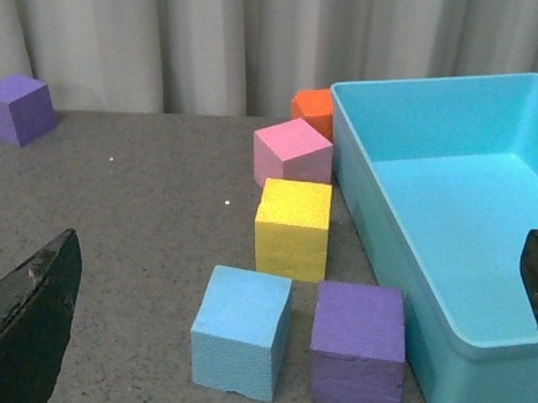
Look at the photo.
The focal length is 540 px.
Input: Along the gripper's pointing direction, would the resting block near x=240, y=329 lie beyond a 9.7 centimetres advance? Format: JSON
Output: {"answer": true}
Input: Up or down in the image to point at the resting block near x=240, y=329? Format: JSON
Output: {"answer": "down"}
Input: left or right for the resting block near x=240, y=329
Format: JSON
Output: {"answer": "left"}
